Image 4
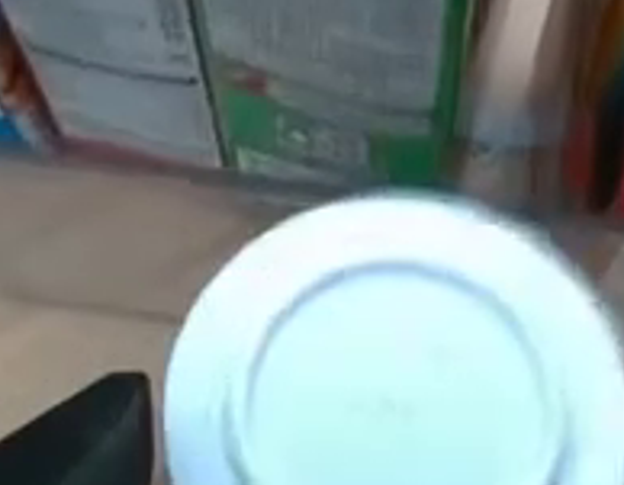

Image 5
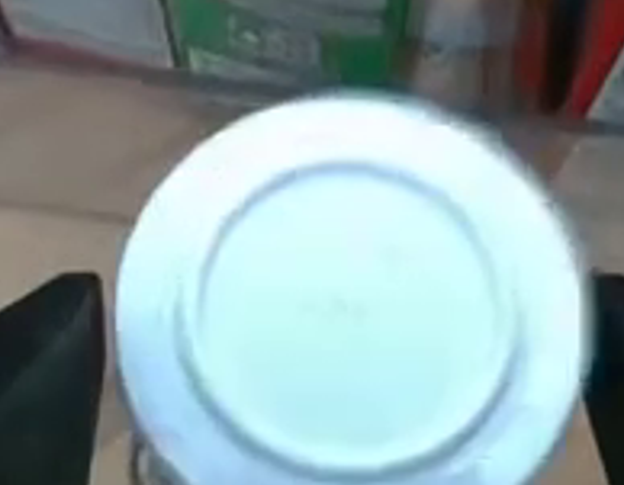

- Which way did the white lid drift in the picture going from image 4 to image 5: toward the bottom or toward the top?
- Toward the top.
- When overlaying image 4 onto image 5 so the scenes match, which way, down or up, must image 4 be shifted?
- Up.
